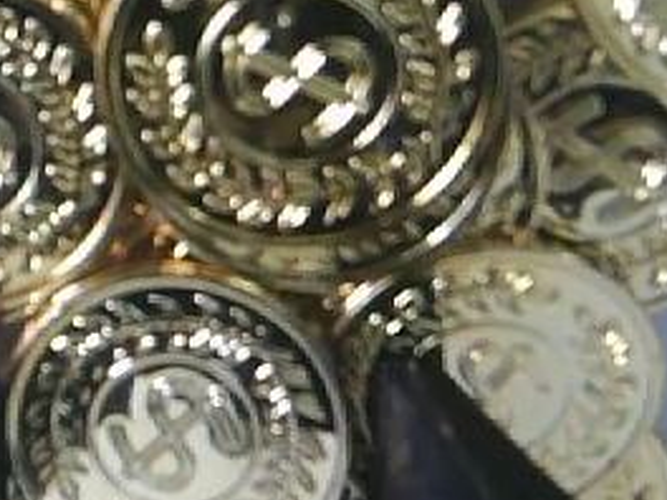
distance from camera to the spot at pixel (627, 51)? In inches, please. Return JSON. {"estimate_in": 4.5}
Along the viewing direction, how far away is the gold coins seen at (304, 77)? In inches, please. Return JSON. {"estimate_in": 4.3}
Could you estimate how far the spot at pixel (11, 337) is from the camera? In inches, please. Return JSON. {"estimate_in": 4.7}
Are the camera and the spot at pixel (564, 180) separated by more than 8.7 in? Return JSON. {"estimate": false}
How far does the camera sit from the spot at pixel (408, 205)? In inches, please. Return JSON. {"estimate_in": 4.6}
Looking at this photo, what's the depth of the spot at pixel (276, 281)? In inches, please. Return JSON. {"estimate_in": 4.7}
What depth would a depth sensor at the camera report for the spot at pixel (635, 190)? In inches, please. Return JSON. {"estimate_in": 4.8}
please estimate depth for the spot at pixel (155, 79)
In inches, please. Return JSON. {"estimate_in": 4.3}
